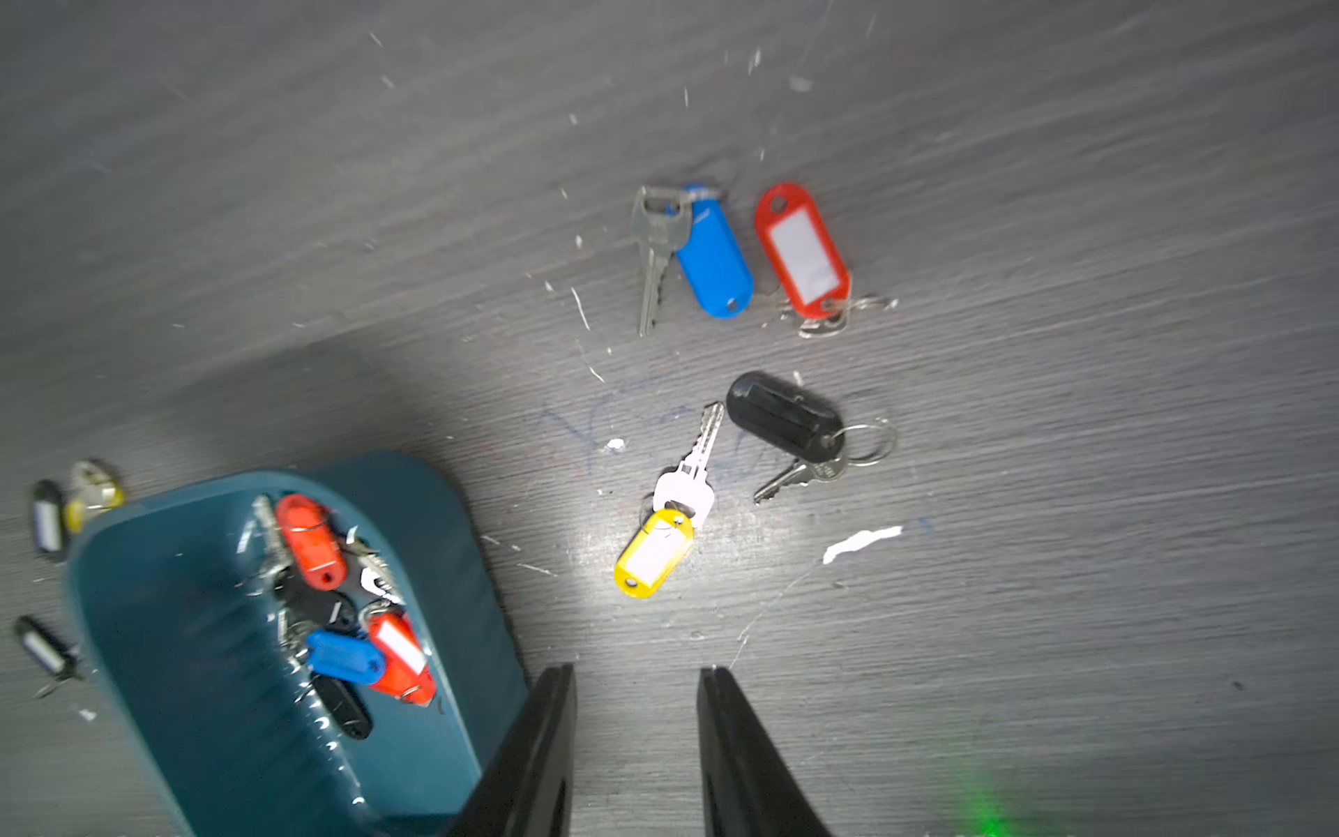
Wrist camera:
(1) Could a parallel gripper set to 2 inches close around the black-tagged key at column 769, row 405? (yes/no)
Solution: Yes
(2) What's farther from the viewpoint: the red-tagged key at column 797, row 242 or the yellow tag at column 662, row 542? Answer in a sentence.
Solution: Between the yellow tag at column 662, row 542 and the red-tagged key at column 797, row 242, the one that lies farther from the camera is the yellow tag.
(3) What gripper opening do I need for the blue-tagged key at column 713, row 263? Answer in a sentence.
Solution: The blue-tagged key at column 713, row 263 is roughly 0.9 inches across.
(4) What is the distance between the camera and the blue-tagged key at column 713, row 263? Answer in a sentence.
Solution: In this image, the depth of the blue-tagged key at column 713, row 263 is roughly 7.1 inches.
